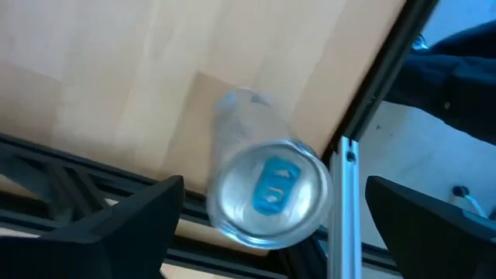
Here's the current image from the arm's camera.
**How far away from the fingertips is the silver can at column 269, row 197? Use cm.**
0.6

